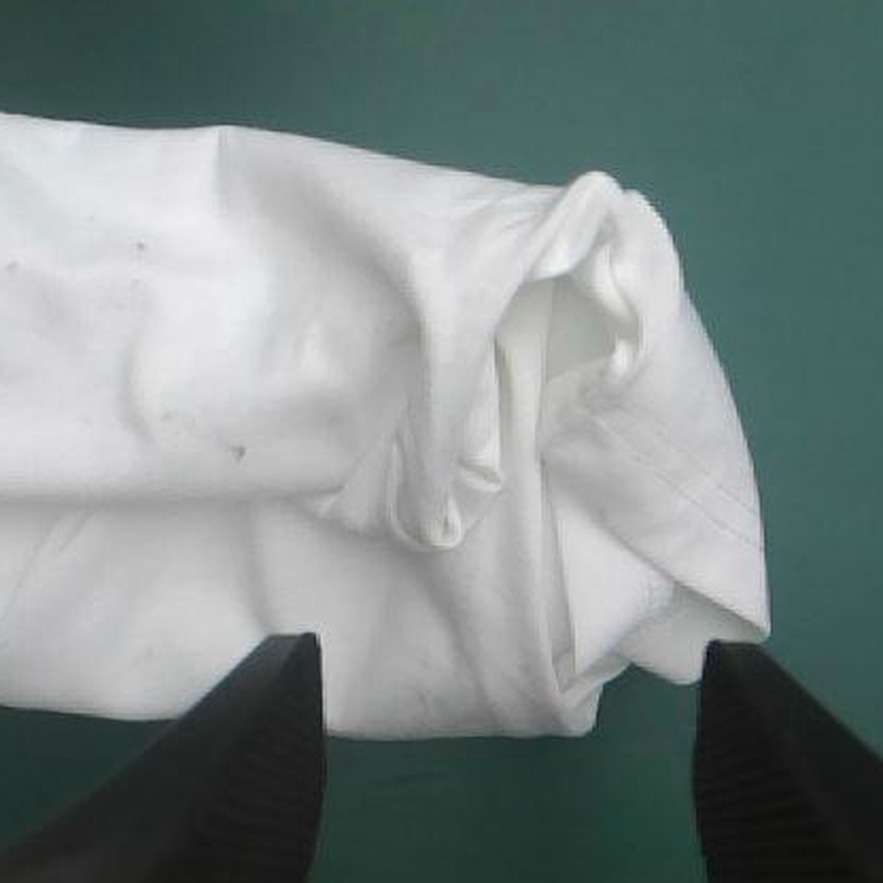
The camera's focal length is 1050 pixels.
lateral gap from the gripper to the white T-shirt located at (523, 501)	3 millimetres right.
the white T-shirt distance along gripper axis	92 millimetres.
